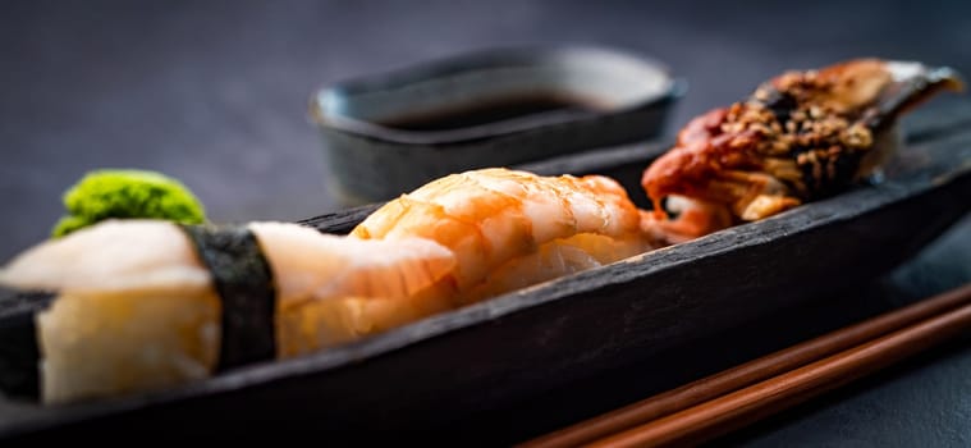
Give the depth of the dark soy sauce relative to the camera.
[a] 0.23 meters [b] 0.36 meters
=> b
Which sits in front relative to the camera, the green wasabi or the grey ceramic bowl?
[a] the green wasabi [b] the grey ceramic bowl
=> a
Next: overall length of the grey ceramic bowl.
[a] 0.73 meters [b] 0.09 meters [c] 0.18 meters [d] 0.37 meters
=> b
